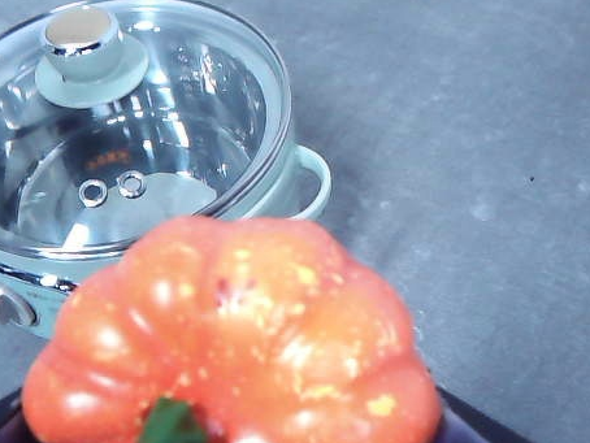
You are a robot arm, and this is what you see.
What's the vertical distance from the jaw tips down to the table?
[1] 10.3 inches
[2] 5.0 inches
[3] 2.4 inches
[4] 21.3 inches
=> [1]
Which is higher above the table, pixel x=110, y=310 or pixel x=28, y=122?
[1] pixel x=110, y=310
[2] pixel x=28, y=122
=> [1]
